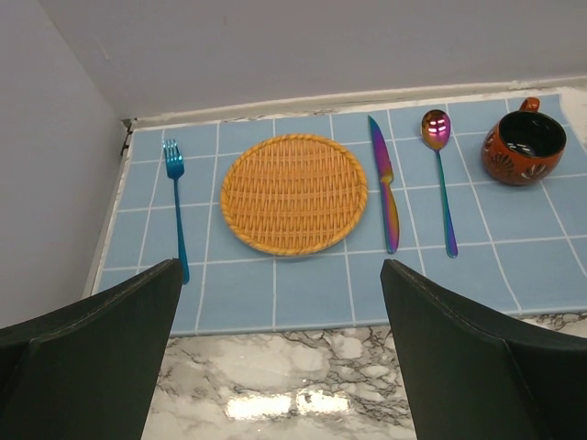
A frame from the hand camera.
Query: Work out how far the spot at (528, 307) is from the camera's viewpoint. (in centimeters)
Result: About 35.9 cm.
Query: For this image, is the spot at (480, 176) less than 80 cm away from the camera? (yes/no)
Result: Yes.
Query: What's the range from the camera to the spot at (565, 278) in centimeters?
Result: About 37.1 cm.
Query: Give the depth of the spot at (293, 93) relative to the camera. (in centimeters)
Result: About 55.3 cm.
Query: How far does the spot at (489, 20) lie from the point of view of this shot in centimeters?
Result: About 46.2 cm.
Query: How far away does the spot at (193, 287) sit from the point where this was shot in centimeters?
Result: About 40.7 cm.
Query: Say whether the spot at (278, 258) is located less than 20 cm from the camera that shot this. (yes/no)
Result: No.
